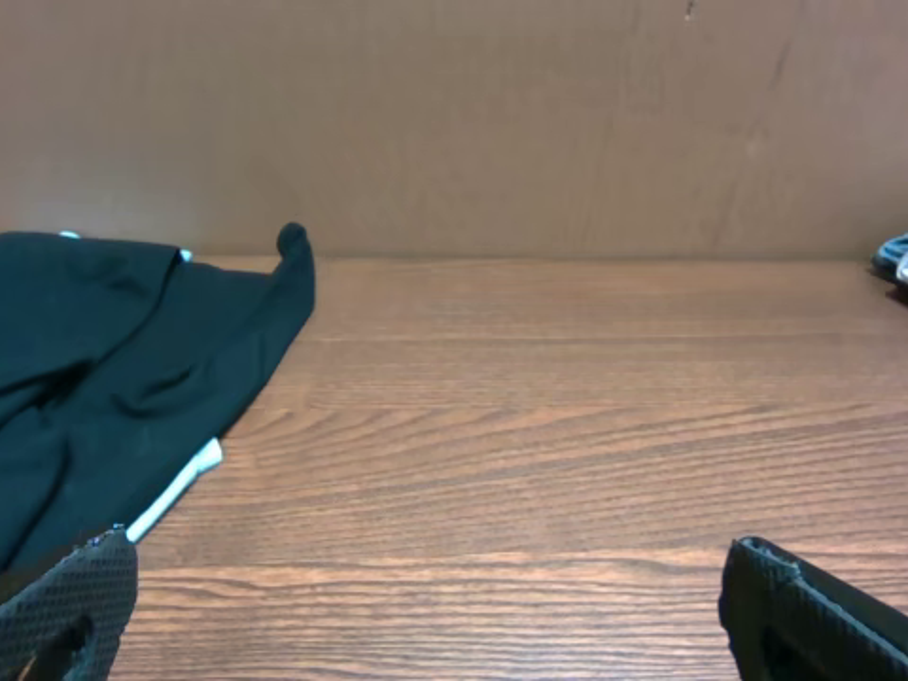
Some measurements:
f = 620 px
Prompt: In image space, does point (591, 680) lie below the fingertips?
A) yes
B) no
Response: A

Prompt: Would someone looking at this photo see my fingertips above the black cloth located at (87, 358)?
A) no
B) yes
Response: A

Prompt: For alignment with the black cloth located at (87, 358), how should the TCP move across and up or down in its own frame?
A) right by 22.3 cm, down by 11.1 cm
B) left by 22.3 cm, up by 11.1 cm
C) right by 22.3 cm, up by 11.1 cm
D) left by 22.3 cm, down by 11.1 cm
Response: D

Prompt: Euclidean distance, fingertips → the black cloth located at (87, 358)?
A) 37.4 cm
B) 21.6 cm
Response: A

